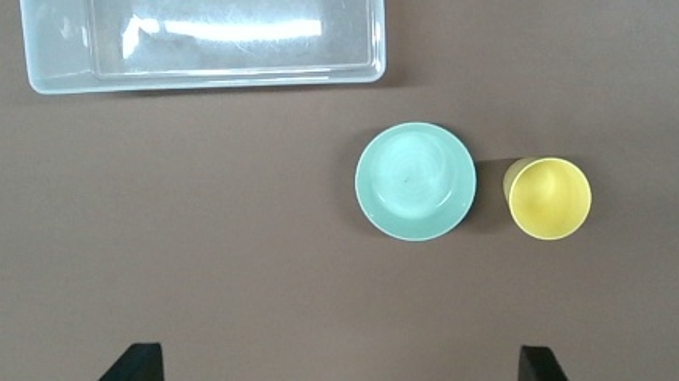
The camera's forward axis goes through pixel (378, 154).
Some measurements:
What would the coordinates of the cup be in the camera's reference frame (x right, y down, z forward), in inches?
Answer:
(6.8, 1.8, 24.6)
